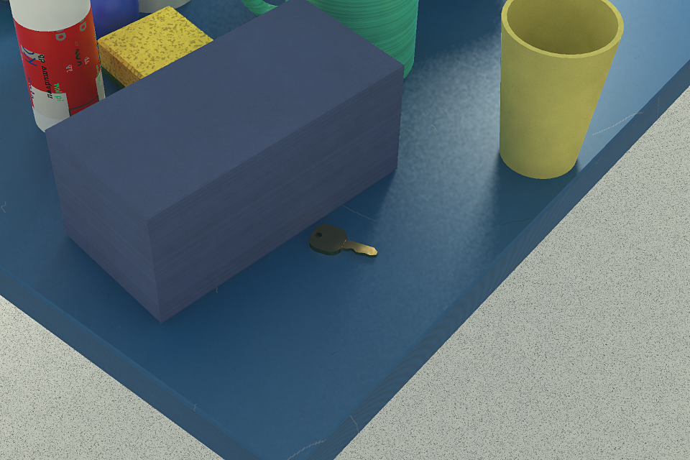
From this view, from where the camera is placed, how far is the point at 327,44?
27.30 inches

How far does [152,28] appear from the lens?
2.575 feet

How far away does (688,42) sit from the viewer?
833 millimetres

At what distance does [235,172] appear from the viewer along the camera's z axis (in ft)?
2.057

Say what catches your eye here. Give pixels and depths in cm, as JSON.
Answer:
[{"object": "box", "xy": [226, 153], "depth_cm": 63.0}, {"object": "key", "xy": [336, 242], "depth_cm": 69.5}]

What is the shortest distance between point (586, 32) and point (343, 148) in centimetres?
16.0

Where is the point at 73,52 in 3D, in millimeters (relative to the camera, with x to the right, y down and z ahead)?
(-157, -103, 712)

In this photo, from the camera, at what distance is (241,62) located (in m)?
0.681

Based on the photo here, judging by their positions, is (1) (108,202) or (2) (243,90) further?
(2) (243,90)

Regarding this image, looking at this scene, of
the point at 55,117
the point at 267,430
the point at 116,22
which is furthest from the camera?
the point at 116,22

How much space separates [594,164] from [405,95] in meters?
0.128

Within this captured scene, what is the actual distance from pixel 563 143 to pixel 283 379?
8.64 inches

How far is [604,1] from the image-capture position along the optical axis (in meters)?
0.695

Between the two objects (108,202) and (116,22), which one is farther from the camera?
(116,22)

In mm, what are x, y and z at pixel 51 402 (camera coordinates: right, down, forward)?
(-390, 230, 1634)

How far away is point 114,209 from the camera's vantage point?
0.623 metres

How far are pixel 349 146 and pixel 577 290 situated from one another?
1157 millimetres

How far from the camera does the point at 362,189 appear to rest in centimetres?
72.6
